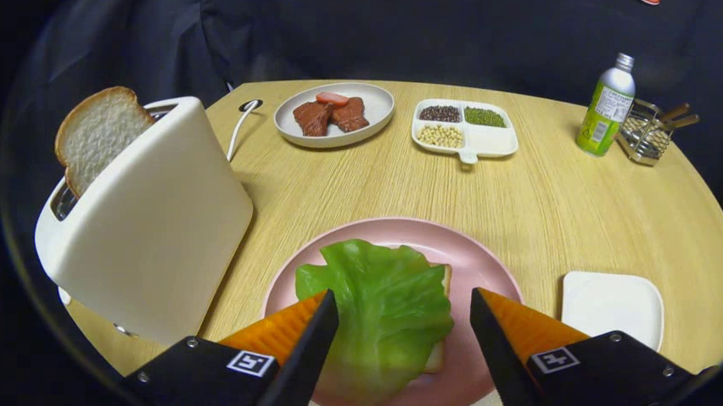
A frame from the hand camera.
- deeper of the bench at (533, 205) and the white tray at (612, 303): the bench
- deeper of the bottle at (606, 108) and the pink plate at (486, 264): the bottle
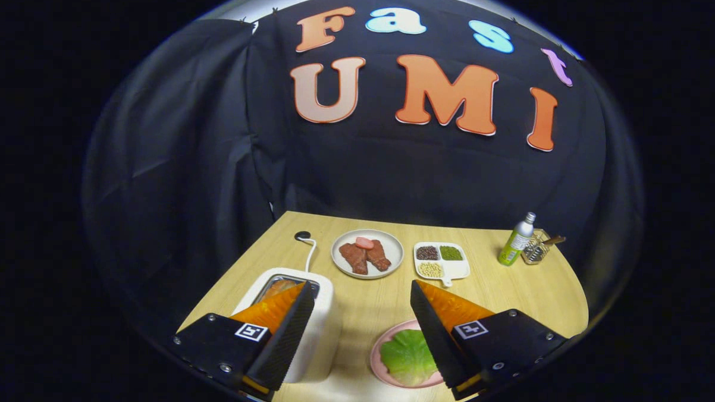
- deeper of the point at (326, 98) and the white toaster at (319, 317): the point at (326, 98)
- deeper of the point at (425, 165) and the wooden table at (511, 292): the point at (425, 165)
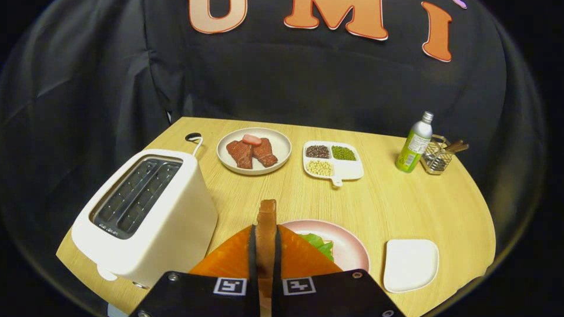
- deeper of the point at (393, 237) and the table at (396, 206): the table at (396, 206)
- deeper of the pink plate at (352, 250) and the point at (138, 97): the point at (138, 97)
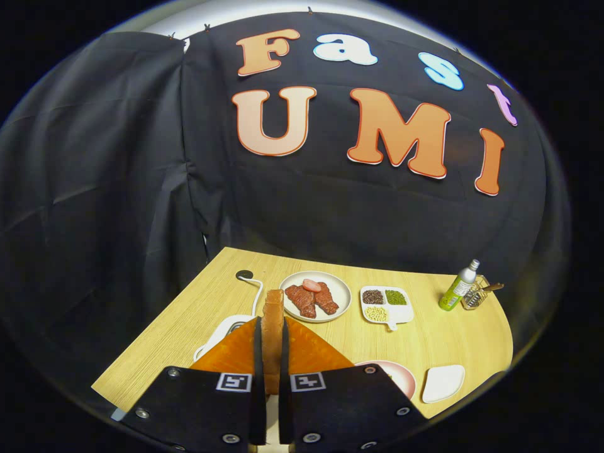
- deeper of the table at (165, 340) and the point at (445, 188): the point at (445, 188)
